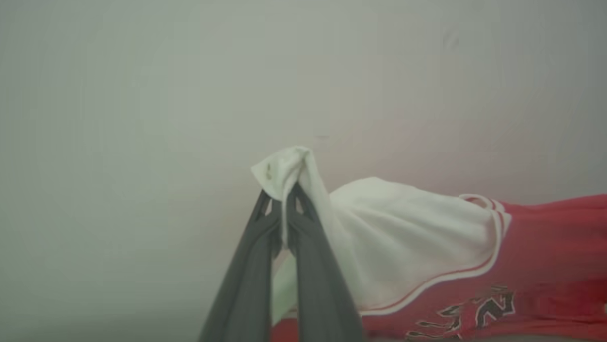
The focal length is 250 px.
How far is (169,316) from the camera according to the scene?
366 millimetres

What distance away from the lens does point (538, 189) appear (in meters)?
0.312

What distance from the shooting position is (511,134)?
278mm

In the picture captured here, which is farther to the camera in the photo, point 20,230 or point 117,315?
point 117,315

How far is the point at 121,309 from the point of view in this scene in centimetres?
34.7

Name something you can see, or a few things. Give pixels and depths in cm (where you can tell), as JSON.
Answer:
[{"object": "pale wall", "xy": [125, 91], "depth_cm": 23.4}, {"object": "garment", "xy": [554, 243]}, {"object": "white sleeve", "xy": [408, 227]}]

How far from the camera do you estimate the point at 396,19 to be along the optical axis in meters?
0.223

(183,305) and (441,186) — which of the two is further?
(183,305)

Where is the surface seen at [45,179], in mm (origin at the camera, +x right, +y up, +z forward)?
(-299, -11, 268)

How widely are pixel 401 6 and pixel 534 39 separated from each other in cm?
17.9

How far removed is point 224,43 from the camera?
22.2 centimetres

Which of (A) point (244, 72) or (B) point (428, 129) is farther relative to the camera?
(B) point (428, 129)

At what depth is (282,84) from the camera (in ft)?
0.790

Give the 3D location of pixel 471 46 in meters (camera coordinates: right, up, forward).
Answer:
(0.162, 0.121, 0.236)

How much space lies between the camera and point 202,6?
20.8 cm

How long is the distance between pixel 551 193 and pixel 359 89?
11.51 inches

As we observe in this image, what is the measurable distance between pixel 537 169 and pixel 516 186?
3.1 centimetres

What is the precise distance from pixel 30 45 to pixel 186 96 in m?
0.151
